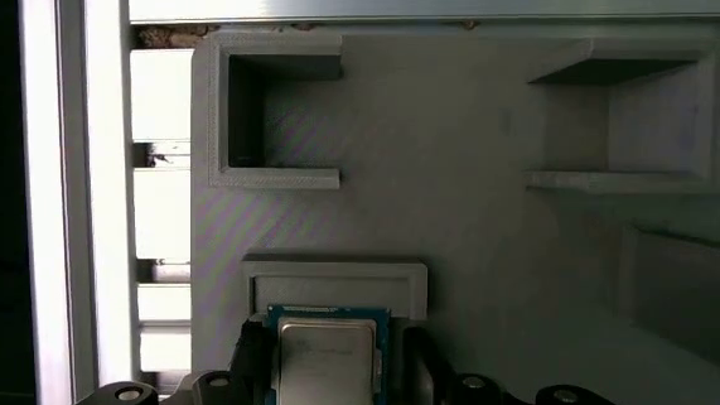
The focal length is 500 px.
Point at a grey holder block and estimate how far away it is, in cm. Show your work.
Pixel: (396, 287)
Opposite edges: (247, 287), (426, 291)
Span in the image = sqrt((426 - 247)^2 + (291 - 287)^2) = 179 px
True span ≈ 5.5 cm
Distance from the camera = focal length * true span / span in the image = 500 * 5.5 / 179 = 15.4 cm
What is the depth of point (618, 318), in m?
0.16
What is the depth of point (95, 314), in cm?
17.5
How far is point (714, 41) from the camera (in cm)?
12.1
